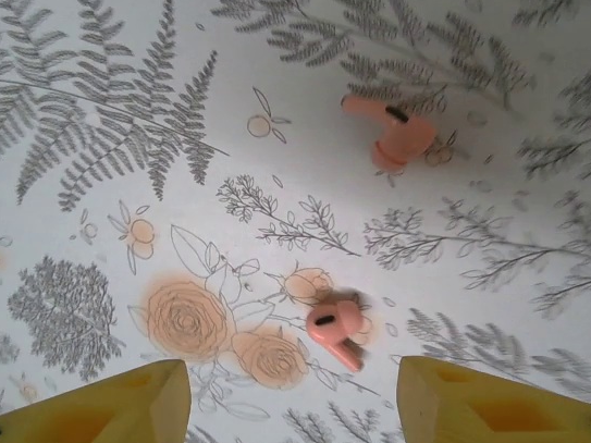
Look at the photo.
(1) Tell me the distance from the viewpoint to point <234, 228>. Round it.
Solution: Approximately 17 cm
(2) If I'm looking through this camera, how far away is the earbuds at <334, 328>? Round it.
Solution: Approximately 16 cm
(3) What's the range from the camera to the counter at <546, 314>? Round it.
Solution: Approximately 16 cm
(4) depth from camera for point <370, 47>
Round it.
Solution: Approximately 14 cm
